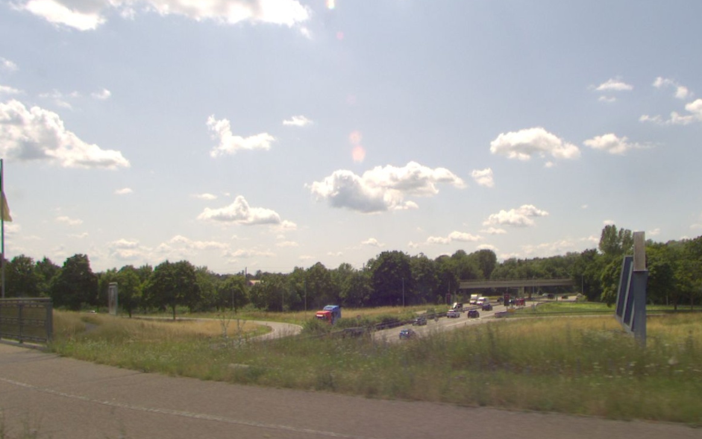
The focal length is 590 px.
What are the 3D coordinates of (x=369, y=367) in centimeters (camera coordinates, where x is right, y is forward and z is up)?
(28, 875, -214)

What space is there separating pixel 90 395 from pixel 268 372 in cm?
229

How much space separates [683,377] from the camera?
23.1ft

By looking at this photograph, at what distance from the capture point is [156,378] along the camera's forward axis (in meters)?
8.80

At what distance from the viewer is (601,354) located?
8.42 m

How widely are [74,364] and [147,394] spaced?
3.61 meters

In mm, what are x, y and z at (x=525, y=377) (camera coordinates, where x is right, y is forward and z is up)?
(2466, 8063, -2134)

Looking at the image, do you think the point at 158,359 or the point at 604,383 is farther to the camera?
the point at 158,359

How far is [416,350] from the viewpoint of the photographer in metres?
9.79

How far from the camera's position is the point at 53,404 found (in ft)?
23.6

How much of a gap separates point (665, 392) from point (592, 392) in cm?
126

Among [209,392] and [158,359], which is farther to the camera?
[158,359]

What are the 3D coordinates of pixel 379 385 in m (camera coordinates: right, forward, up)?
(0.37, 7.36, -2.03)

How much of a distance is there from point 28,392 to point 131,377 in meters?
1.37

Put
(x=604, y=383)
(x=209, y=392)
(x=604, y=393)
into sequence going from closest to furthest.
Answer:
(x=604, y=393) < (x=604, y=383) < (x=209, y=392)

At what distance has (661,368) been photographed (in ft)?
25.6

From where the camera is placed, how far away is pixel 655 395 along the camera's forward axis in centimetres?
621

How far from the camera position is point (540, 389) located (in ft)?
21.2

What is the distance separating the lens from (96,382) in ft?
28.2

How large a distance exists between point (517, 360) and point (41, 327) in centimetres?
1066

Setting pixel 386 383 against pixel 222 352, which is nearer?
pixel 386 383

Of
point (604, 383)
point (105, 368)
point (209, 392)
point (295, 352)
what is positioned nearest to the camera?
point (604, 383)

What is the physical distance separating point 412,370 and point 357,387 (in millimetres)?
1152
